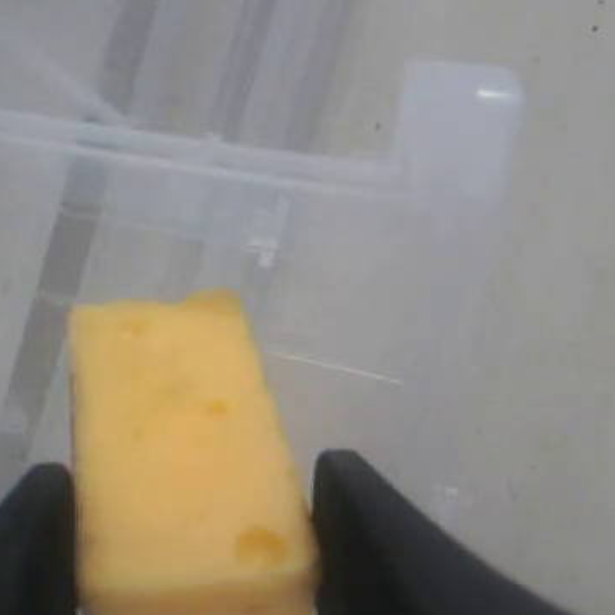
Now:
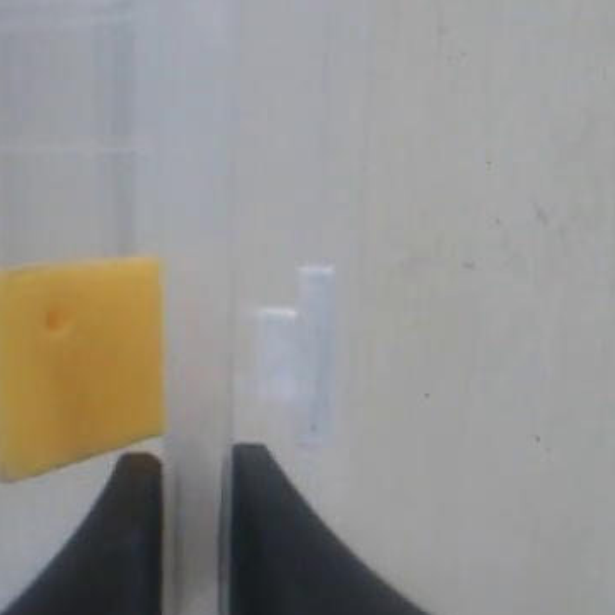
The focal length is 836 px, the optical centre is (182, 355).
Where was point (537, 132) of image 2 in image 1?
[523, 419]
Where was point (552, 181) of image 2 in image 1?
[527, 465]
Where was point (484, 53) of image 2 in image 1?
[493, 340]
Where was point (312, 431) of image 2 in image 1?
out of view
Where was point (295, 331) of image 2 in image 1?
hidden
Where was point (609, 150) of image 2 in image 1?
[580, 454]
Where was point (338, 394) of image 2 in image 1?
hidden
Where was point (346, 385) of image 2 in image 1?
hidden
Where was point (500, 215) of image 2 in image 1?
[475, 479]
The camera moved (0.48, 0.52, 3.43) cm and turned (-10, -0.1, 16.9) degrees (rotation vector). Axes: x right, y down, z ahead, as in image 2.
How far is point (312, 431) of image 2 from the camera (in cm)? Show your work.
In image 1: out of view, so can't triangulate
Depth by eye ≈ 33.4 cm
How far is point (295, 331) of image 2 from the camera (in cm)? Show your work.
In image 1: hidden, so can't triangulate
Depth by eye ≈ 33.0 cm
